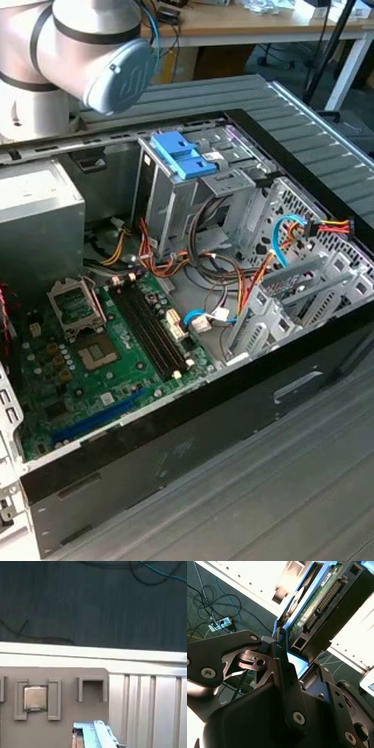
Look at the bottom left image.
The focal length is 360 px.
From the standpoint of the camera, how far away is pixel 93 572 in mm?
1408

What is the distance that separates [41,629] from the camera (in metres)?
1.36

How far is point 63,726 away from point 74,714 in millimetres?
24

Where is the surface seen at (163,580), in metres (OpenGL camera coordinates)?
(0.277, 0.292, -1.438)

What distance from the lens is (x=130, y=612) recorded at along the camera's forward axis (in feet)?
4.64

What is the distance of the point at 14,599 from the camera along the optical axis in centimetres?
136.2

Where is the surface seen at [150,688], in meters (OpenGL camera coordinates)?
(0.085, -0.052, -0.544)

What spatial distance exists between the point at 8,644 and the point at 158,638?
0.97 meters

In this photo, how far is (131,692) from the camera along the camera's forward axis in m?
0.54

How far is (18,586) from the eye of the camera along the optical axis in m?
1.37

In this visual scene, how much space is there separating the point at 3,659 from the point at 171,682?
253 millimetres

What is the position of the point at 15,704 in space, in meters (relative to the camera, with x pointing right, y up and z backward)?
(-0.109, -0.071, -0.498)

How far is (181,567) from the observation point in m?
1.45

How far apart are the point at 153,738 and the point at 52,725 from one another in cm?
15.4

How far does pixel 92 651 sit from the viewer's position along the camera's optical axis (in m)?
0.54

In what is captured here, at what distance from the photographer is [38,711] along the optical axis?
50.8 cm

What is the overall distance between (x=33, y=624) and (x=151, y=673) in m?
0.89
